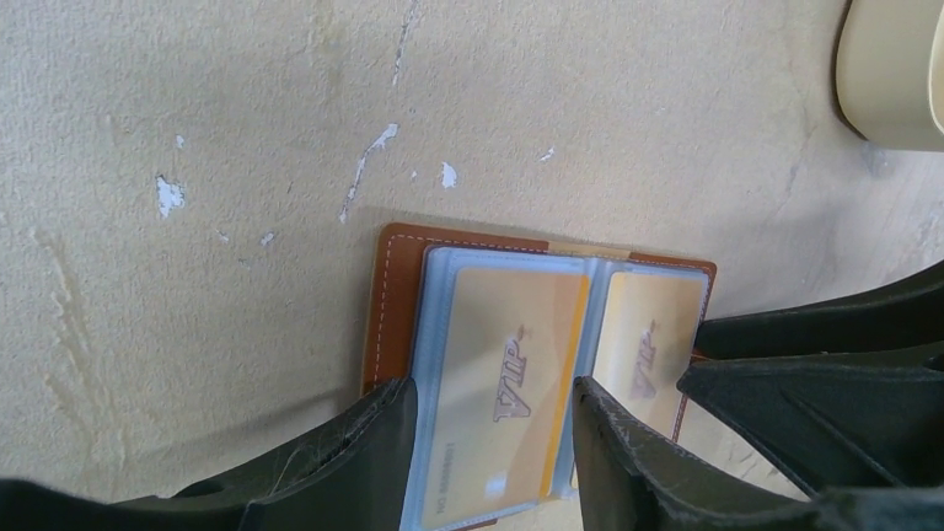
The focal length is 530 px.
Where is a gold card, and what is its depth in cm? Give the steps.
Position in the image: (518, 307)
Edges: (486, 513), (524, 270)
Size in pixels = √((524 - 486)² + (513 - 270)²) = 246 px
True size ≈ 8.5 cm
Depth = focal length × true size / size in pixels = 530 × 8.5 / 246 = 18.3 cm
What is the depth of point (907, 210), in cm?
34.5
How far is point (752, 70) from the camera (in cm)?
22.2
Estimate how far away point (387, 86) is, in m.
0.140
